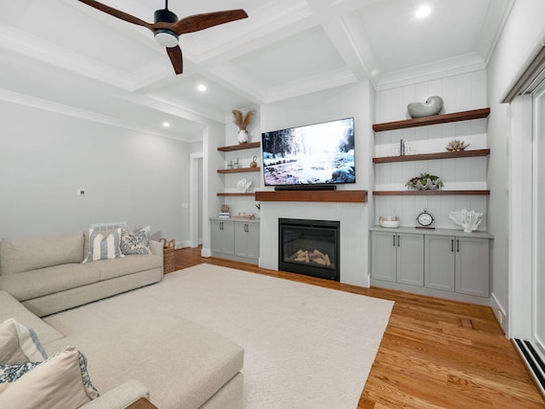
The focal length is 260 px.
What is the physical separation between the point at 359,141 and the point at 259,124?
2.23m

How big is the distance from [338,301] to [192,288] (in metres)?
1.89

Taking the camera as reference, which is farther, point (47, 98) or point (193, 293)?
point (47, 98)

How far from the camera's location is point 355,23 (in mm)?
2618

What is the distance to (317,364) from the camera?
6.40ft

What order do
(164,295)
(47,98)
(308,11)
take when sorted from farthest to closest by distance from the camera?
1. (47,98)
2. (164,295)
3. (308,11)

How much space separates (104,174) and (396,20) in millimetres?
5051

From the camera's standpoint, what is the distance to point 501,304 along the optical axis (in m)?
2.52

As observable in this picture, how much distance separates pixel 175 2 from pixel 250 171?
3.18 metres

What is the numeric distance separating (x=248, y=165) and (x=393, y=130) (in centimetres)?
276

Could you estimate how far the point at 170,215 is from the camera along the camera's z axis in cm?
610

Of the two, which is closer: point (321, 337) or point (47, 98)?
point (321, 337)

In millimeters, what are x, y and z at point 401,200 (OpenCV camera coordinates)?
(1849, -56, 3804)

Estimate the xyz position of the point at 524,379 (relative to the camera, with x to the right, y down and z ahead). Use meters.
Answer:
(1.70, 1.18, 1.81)

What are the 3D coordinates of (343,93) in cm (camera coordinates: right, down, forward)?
(101, -159, 379)

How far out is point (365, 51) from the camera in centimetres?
304

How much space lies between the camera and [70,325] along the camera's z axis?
2.49m

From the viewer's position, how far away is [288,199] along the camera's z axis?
4113 mm

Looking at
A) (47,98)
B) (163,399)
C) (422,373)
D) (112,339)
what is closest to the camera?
(163,399)

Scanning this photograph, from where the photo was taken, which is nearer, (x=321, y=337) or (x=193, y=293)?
(x=321, y=337)

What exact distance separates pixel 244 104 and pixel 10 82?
3324mm

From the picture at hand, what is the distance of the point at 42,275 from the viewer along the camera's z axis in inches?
107

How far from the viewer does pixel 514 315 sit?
7.21 ft
